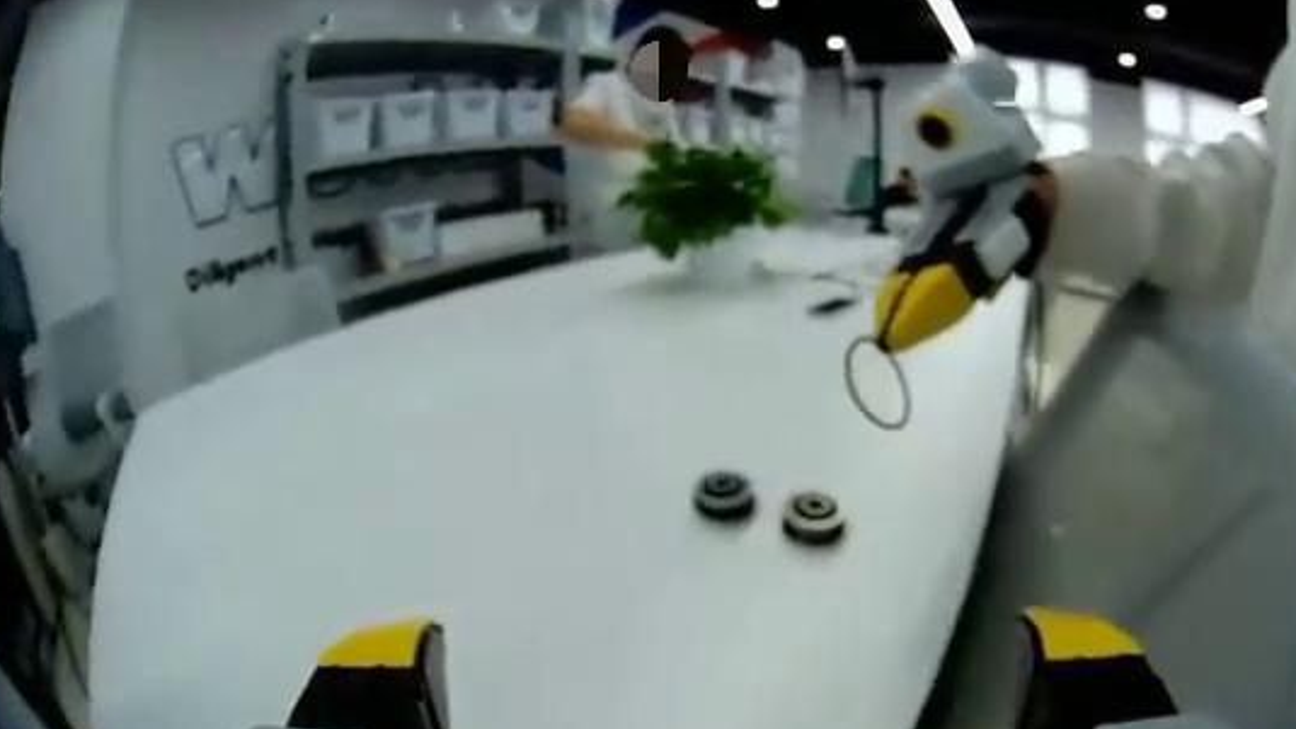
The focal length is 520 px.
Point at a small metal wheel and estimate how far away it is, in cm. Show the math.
Location: (815, 524)
Edges: (783, 519), (844, 519)
Apparent size = 844 - 783 = 61 px
True size ≈ 3.9 cm
Distance from the camera = focal length * true size / apparent size = 520 * 3.9 / 61 = 33.2 cm
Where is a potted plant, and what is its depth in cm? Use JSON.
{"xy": [696, 197], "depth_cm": 93.4}
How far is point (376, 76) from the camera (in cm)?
185.9
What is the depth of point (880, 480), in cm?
39.0
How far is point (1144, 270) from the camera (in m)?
0.260
